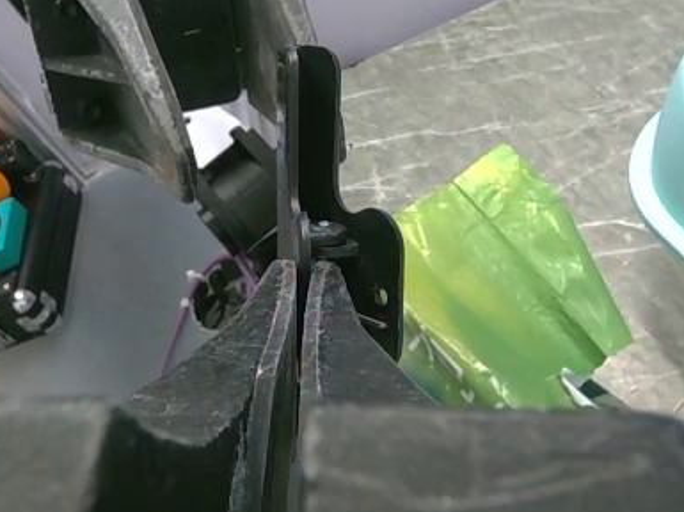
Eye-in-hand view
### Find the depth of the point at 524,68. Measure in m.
0.690 metres

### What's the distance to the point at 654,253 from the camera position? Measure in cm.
52.5 centimetres

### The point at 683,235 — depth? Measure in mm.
418 millimetres

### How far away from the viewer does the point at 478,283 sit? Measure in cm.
34.4 centimetres

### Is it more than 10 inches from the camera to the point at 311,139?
no

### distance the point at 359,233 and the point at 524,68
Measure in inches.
23.2 inches

